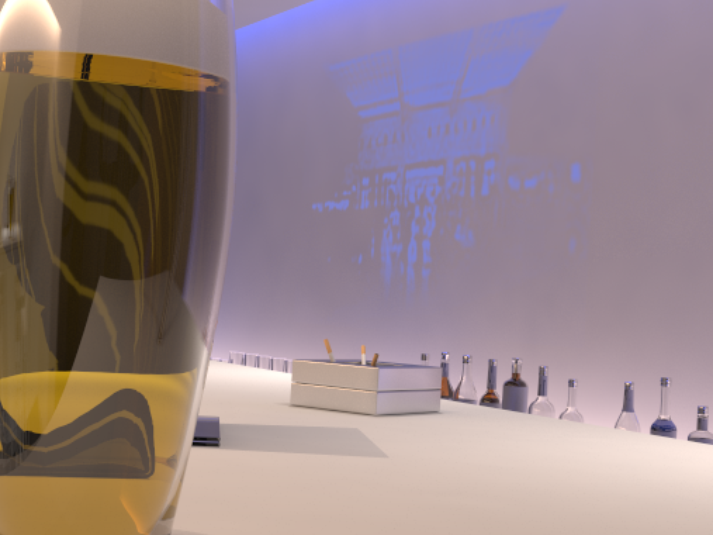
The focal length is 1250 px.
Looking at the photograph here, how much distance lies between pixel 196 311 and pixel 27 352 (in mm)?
63

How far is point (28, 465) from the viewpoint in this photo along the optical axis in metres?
0.46

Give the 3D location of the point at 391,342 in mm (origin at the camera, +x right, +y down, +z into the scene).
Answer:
(134, 283, 4701)

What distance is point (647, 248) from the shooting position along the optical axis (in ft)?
11.5

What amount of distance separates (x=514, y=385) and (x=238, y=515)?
294 centimetres

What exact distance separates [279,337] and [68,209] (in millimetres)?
5102

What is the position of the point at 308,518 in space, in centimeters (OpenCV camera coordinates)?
(-3, 13, 67)

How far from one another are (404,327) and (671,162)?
147 cm

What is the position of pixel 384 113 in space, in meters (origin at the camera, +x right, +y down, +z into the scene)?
(0.11, -0.60, 4.86)

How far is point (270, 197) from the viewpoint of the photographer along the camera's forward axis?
18.7 feet

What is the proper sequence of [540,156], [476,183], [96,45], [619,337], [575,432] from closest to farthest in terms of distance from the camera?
[96,45] < [575,432] < [619,337] < [540,156] < [476,183]

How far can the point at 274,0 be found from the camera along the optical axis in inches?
204

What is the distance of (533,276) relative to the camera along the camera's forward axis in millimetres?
3971

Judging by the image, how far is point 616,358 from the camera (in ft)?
11.8

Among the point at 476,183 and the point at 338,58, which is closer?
the point at 476,183

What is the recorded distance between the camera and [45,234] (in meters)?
0.45

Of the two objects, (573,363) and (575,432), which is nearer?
(575,432)

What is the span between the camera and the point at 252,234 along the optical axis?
19.2 ft

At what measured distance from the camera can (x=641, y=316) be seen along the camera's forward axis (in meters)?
3.52

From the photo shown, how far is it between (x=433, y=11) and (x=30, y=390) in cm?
429

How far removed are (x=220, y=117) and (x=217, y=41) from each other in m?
0.03

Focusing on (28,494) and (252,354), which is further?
(252,354)

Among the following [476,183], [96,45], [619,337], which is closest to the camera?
[96,45]
